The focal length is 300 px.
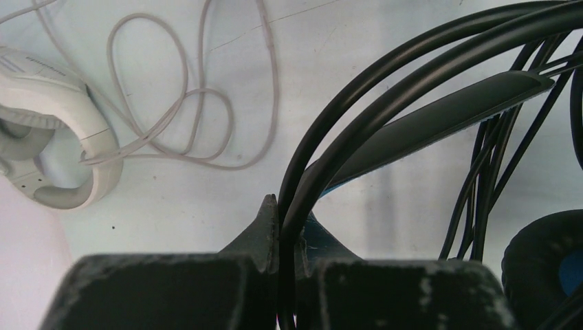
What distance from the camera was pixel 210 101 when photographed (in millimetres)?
310

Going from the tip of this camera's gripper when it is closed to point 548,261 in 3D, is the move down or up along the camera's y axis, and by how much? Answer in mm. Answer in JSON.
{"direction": "down", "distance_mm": 35}

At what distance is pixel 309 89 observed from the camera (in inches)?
10.46

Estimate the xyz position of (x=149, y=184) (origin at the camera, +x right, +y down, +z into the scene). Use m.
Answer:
(-0.186, 0.024, 0.380)

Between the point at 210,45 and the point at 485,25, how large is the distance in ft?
0.849

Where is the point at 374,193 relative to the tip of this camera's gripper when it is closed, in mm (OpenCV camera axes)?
(75, 7, 117)

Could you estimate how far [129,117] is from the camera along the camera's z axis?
0.361m

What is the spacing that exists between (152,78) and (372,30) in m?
0.245

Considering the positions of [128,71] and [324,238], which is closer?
[324,238]

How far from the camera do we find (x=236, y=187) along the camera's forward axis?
1.067 feet

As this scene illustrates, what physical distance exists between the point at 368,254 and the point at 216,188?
179mm

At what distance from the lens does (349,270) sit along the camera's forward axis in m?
0.033

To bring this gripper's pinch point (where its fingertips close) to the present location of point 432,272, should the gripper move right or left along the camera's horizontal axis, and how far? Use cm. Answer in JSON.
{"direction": "right", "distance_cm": 1.8}

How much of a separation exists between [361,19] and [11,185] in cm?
48.8

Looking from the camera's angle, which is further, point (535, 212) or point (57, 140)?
point (57, 140)

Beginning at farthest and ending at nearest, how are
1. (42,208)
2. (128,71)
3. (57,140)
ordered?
(42,208)
(57,140)
(128,71)

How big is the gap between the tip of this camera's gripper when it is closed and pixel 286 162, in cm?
14.6

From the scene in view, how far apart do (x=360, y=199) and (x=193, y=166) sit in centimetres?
19.4

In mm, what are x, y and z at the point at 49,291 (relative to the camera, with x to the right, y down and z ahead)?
(-402, 208, 482)

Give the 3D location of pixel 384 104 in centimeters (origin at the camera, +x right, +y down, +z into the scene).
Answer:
(2.6, -1.8, 8.6)

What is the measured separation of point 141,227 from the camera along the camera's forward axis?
0.409 metres

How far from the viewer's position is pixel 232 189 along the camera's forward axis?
1.079ft

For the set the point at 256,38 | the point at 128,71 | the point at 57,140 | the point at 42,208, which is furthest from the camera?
the point at 42,208

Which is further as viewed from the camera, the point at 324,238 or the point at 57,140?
the point at 57,140

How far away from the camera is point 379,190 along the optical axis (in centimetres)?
26.4

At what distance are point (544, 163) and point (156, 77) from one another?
0.369 m

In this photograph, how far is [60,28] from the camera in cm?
37.0
